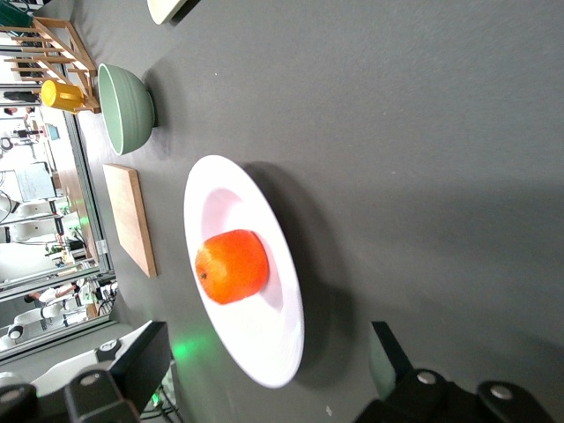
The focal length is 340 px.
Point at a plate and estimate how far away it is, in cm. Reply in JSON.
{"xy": [256, 352], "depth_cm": 33.0}
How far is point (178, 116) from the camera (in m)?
0.44
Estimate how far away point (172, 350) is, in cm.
79.9
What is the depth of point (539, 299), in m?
0.15
